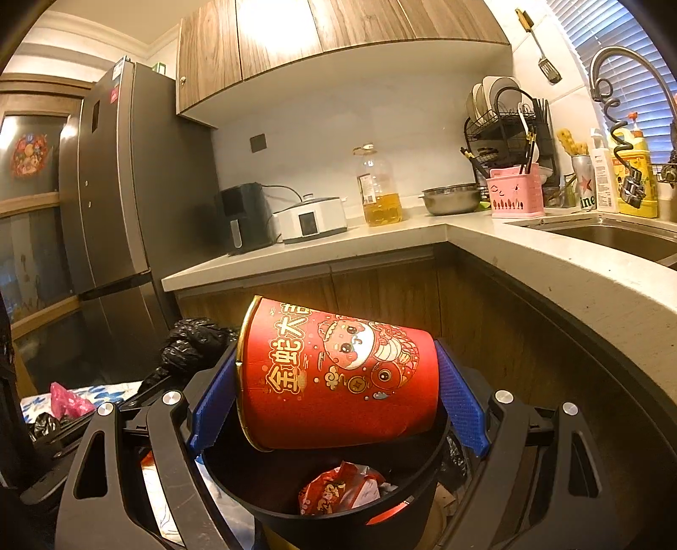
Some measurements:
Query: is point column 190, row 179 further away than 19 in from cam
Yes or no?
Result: yes
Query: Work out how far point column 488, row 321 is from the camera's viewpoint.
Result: In this image, the depth of point column 488, row 321 is roughly 18.5 in.
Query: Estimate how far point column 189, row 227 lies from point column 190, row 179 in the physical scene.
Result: Point column 189, row 227 lies at a distance from point column 190, row 179 of about 9.6 in.
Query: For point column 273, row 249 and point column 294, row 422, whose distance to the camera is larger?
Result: In this photo, of point column 273, row 249 and point column 294, row 422, the more distant one is point column 273, row 249.
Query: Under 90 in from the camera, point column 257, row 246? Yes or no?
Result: yes
